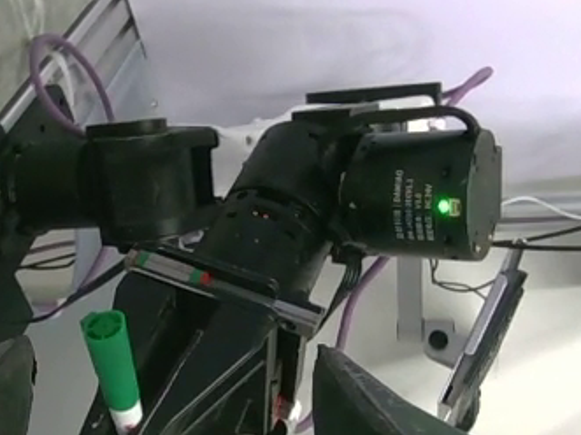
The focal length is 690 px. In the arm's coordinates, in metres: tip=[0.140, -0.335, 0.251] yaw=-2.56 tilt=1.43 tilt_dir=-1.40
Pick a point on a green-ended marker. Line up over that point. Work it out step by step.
Green-ended marker: pixel (104, 327)
Going straight down, the gripper lands: left of the image
Offset right in the image ≈ 0.025 m
Offset up in the image ≈ 0.012 m
Image right, in the arm's axes = (cos(yaw), sin(yaw)) = (cos(-2.56), sin(-2.56)) = (-0.836, -0.549)
Image up, in the arm's axes = (-sin(yaw), cos(yaw)) = (0.549, -0.836)
Move = offset right * image right + offset up * image up = 0.025 * (-0.836, -0.549) + 0.012 * (0.549, -0.836) = (-0.014, -0.024) m
Target = tip + move = (0.140, -0.335) + (-0.014, -0.024) = (0.126, -0.359) m
Length of the move = sqrt((-0.014)^2 + (-0.024)^2) = 0.028 m
Lined up already (within 0.02 m)? 0.028 >= 0.02, so no
